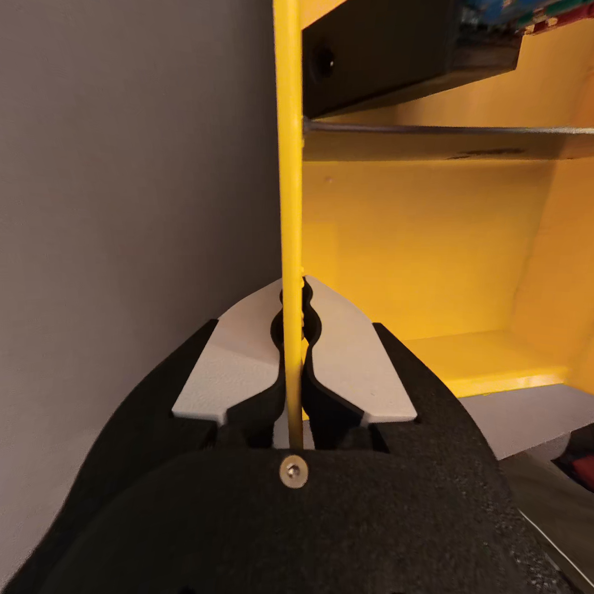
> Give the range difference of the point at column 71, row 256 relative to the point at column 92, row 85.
The camera's distance to the point at column 71, row 256 is greater than its distance to the point at column 92, row 85 by 2.6 cm.
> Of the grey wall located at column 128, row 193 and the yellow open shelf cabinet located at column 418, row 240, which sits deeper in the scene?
Out of the grey wall located at column 128, row 193 and the yellow open shelf cabinet located at column 418, row 240, the one further from the camera is the yellow open shelf cabinet.
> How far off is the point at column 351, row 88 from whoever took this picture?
The point at column 351, row 88 is at a depth of 10.0 cm.
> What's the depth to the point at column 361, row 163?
The camera sees the point at column 361, row 163 at a depth of 15.0 cm.
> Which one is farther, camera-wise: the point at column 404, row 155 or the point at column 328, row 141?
Depth comparison of the point at column 404, row 155 and the point at column 328, row 141: the farther is the point at column 404, row 155.
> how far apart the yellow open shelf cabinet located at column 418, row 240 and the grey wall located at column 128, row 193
The straight-line distance between the yellow open shelf cabinet located at column 418, row 240 and the grey wall located at column 128, row 193 is 18.5 cm.
